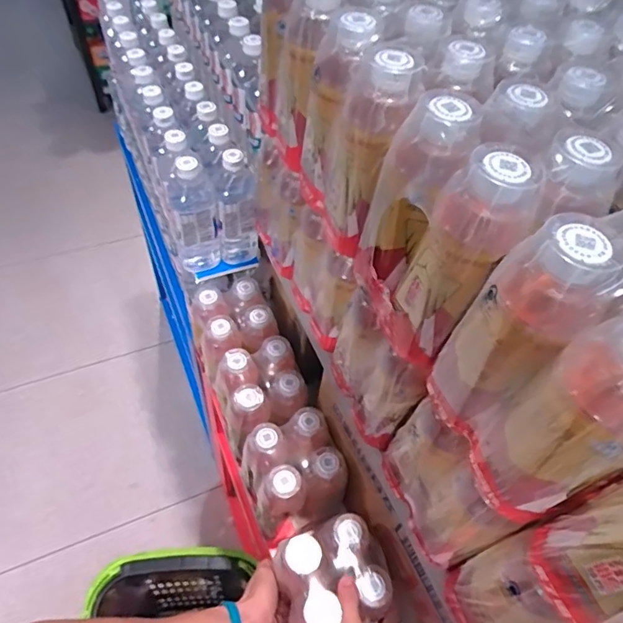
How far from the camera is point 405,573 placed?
637 mm

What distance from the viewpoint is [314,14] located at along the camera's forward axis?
0.451 metres

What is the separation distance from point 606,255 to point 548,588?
21.7 cm

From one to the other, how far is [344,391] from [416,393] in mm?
156

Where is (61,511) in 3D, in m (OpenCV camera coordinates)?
(-0.804, 0.643, 1.585)

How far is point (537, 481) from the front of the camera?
302 millimetres

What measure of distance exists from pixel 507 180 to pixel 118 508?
1669 mm

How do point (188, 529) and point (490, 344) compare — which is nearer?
point (490, 344)

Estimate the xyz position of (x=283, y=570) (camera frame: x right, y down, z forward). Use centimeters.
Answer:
(-3.5, 31.8, 60.5)

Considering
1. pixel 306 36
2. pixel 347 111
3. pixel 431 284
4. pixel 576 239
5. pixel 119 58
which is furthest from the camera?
pixel 119 58

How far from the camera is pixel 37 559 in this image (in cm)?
149.7

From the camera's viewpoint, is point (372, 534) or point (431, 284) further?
point (372, 534)

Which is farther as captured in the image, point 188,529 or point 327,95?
point 188,529

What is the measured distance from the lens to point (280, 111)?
550 mm

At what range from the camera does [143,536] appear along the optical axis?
5.145ft

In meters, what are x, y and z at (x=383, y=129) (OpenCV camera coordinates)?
(0.057, -0.144, 0.390)

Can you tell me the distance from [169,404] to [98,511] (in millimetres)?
410

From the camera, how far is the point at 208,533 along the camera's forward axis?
1.624 m

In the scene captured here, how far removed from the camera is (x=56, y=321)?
6.892ft

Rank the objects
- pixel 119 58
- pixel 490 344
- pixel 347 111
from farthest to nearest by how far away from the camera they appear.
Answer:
pixel 119 58 > pixel 347 111 > pixel 490 344

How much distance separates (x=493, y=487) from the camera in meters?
0.351

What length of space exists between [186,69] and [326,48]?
21.10 inches

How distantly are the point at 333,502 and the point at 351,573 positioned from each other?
16.6cm
